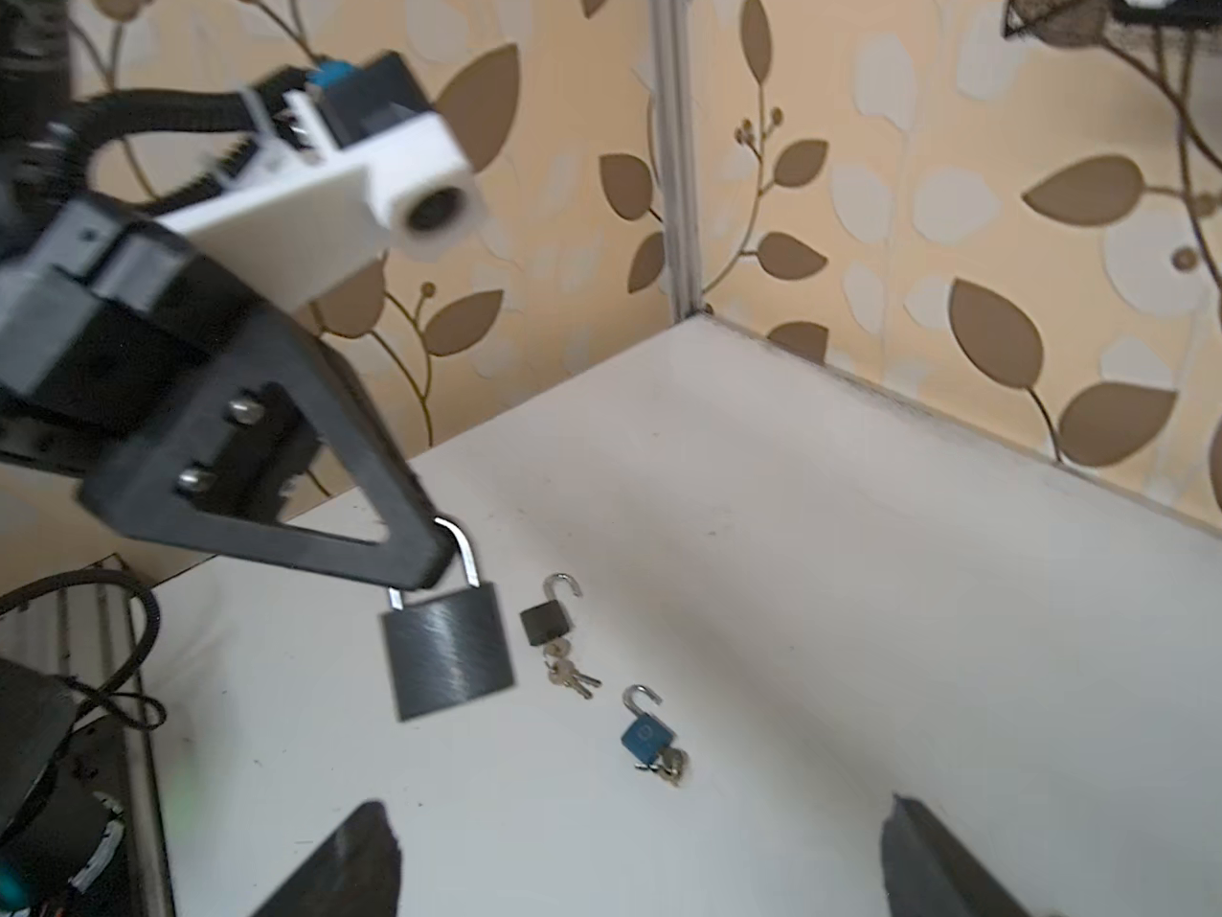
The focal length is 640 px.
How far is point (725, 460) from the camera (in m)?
0.65
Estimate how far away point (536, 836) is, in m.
0.39
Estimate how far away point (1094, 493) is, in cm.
55.0
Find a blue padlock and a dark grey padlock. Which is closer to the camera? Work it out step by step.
Blue padlock: at (648, 738), depth ≈ 41.6 cm
Dark grey padlock: at (443, 638), depth ≈ 17.2 cm
Compare the depths: 17.2 < 41.6
Answer: dark grey padlock
